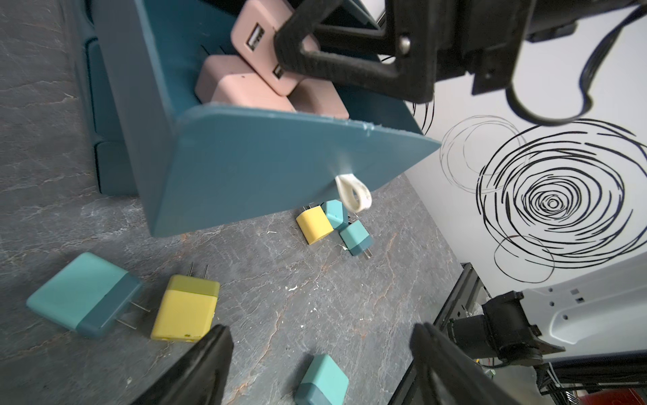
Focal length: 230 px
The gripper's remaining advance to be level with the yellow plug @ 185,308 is 6.8 cm.
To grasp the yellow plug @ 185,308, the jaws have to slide left.
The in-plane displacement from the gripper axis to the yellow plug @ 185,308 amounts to 11.2 cm left and 6.7 cm down.
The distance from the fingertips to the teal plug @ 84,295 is 17.4 cm.
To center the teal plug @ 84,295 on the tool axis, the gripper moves 16.3 cm left and 3.3 cm down.
